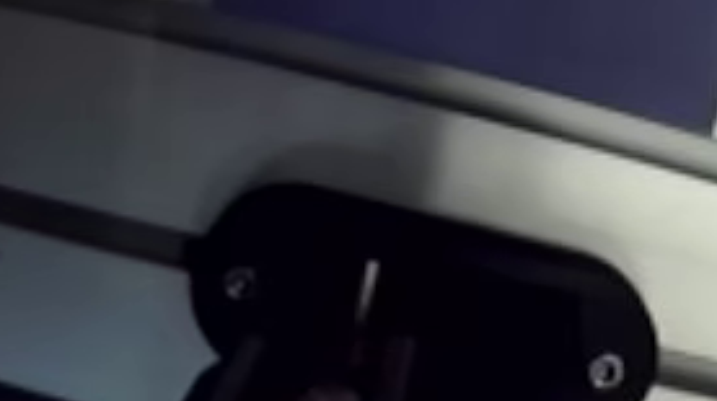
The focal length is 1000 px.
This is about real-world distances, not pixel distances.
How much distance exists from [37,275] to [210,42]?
69 millimetres

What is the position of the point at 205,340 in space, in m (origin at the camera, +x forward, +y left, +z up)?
(0.217, 0.034, -0.030)

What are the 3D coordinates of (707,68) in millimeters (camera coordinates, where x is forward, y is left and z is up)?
(134, -49, 19)

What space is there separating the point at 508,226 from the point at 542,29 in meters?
0.09

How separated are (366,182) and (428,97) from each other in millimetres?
23

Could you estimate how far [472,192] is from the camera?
0.21 meters

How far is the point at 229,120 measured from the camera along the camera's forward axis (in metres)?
0.21

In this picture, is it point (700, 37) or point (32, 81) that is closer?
point (700, 37)

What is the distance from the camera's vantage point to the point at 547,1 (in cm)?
13.4

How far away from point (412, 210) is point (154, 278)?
0.203 ft

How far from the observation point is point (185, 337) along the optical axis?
22.8 centimetres

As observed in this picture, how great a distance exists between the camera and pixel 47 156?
221mm

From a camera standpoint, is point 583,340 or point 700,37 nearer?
point 700,37

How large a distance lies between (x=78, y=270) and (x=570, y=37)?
0.14 m

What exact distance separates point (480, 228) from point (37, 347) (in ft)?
0.36

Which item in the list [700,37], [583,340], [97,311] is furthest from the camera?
[97,311]

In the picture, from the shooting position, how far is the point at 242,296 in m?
0.21

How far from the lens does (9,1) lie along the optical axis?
217 mm

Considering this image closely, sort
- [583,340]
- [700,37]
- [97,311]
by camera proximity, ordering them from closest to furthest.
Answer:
[700,37]
[583,340]
[97,311]

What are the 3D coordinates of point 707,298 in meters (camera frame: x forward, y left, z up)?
(0.215, -0.079, -0.022)

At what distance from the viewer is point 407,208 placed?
0.708ft

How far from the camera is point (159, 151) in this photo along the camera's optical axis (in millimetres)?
218

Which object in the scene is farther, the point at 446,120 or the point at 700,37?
the point at 446,120
